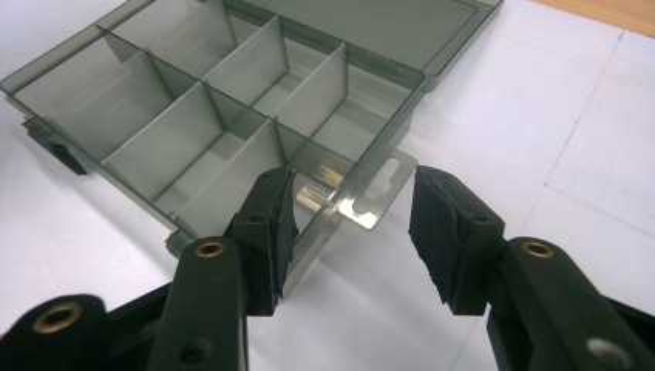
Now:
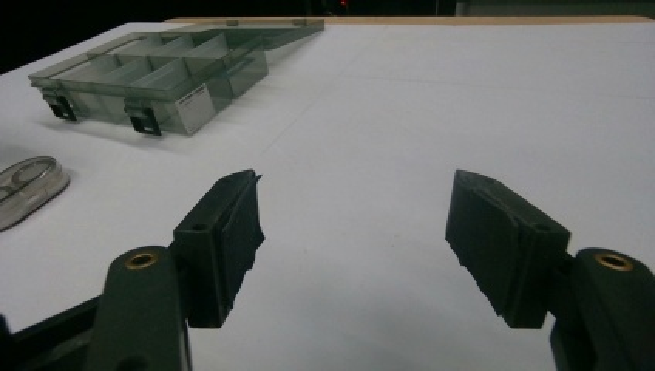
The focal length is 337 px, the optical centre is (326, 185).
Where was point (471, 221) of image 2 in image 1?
on the gripper
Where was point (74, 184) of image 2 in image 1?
out of view
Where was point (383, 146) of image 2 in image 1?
out of view
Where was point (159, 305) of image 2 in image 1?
on the gripper
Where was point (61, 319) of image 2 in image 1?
on the gripper
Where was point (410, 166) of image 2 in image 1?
out of view
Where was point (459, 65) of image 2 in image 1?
out of view
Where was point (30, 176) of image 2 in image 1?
out of view
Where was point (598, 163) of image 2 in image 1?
out of view
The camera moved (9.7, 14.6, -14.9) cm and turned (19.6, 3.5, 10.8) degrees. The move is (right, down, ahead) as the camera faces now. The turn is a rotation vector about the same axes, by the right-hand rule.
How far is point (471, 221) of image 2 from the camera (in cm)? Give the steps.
Match in image 1: it moves with the camera, so can't triangulate
Estimated depth ~ 8.8 cm
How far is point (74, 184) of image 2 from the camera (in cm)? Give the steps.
Match in image 1: out of view, so can't triangulate
Estimated depth ~ 24.7 cm
